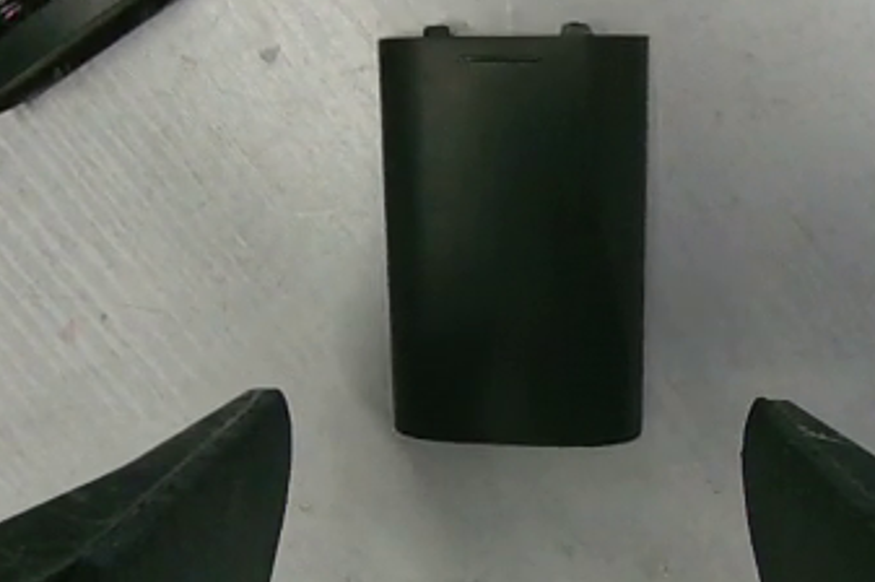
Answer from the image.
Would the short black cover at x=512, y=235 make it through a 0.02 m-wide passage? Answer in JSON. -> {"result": false}
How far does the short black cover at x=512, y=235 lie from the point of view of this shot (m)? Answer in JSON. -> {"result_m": 0.150}
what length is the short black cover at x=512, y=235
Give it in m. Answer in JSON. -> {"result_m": 0.060}
